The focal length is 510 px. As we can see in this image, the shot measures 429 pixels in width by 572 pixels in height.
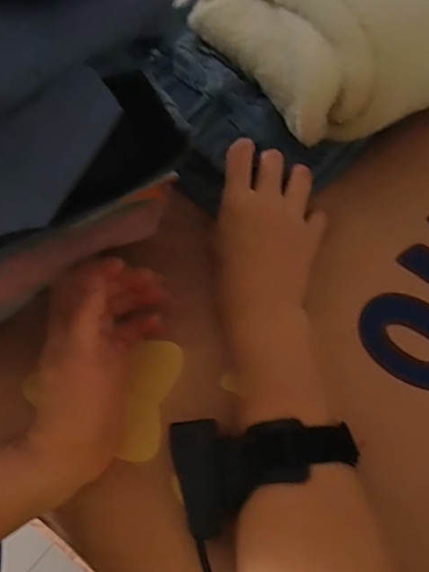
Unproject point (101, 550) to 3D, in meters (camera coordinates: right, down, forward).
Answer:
(-0.075, 0.174, 0.312)

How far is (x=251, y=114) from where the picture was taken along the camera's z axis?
0.44 metres

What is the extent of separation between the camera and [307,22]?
0.42 m

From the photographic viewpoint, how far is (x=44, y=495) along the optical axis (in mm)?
286

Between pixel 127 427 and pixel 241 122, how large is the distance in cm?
26.2

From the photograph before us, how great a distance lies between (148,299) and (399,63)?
9.83 inches

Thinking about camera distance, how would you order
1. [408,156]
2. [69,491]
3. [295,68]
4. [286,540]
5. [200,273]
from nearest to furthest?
[286,540], [69,491], [200,273], [295,68], [408,156]

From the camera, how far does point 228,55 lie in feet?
1.52

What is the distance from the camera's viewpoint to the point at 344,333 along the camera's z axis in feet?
1.18

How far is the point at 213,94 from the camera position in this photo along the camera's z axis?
435 mm

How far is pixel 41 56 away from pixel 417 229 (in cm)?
30.5

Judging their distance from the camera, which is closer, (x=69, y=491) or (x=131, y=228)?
(x=69, y=491)

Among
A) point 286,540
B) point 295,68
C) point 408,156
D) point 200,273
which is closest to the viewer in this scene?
point 286,540

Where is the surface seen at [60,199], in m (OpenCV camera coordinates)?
(-0.079, -0.043, 0.265)

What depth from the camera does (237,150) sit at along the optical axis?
0.39 meters

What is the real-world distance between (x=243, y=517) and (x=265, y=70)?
0.35 metres

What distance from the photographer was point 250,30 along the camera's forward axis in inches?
17.74

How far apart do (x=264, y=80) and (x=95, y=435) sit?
1.041 feet

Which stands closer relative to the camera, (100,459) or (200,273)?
(100,459)

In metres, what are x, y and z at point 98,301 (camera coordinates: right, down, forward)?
(-0.070, 0.010, 0.304)

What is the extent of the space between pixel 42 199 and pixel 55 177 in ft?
0.04

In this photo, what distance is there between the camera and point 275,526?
0.838ft

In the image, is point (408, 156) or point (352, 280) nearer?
point (352, 280)
